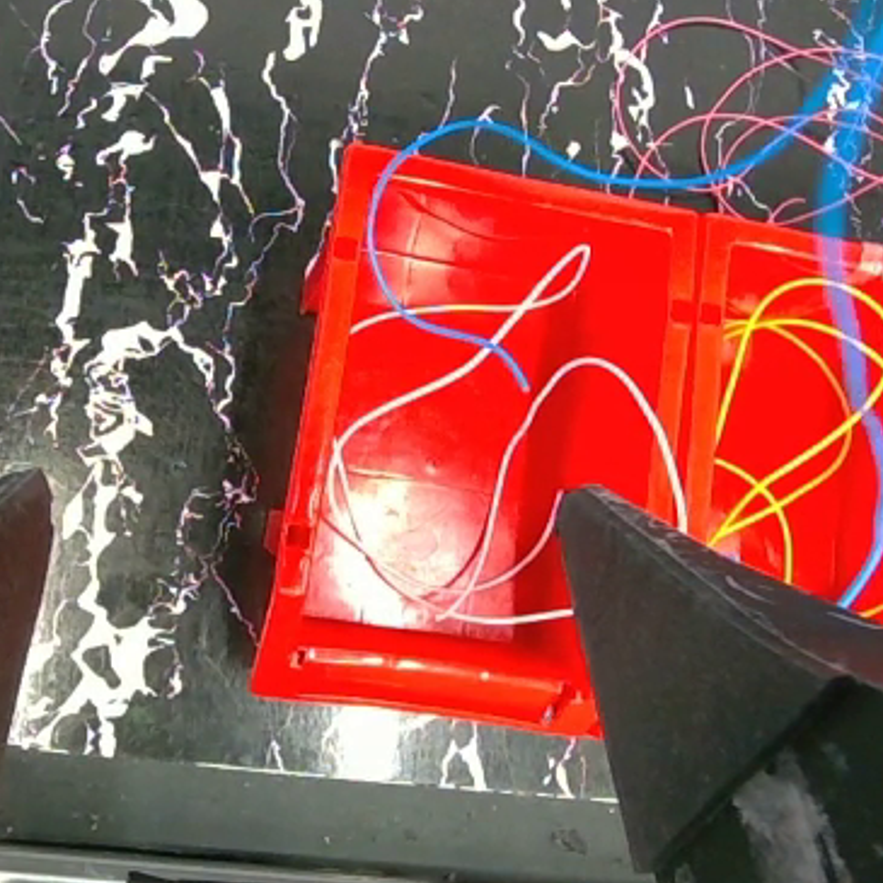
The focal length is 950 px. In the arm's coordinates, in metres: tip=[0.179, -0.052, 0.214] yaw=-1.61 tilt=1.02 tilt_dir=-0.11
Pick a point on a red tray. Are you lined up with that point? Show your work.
Red tray: pixel (468, 233)
Spot straight below the gripper: (243, 518)
Error right in the image ~ 0.074 m
Error up in the image ~ 0.100 m
Image right, in the arm's axes = (cos(yaw), sin(yaw)) = (cos(-1.61), sin(-1.61)) = (-0.039, -0.999)
Image up, in the arm's axes = (-sin(yaw), cos(yaw)) = (0.999, -0.039)
Move = error right * image right + error up * image up = 0.074 * (-0.039, -0.999) + 0.100 * (0.999, -0.039) = (0.097, -0.078) m
New position = tip + move = (0.179, -0.052) + (0.097, -0.078) = (0.276, -0.130) m
Length of the move = sqrt(0.097**2 + (-0.078)**2) = 0.124 m
Lined up (within 0.02 m)? 0.124 >= 0.02, so no
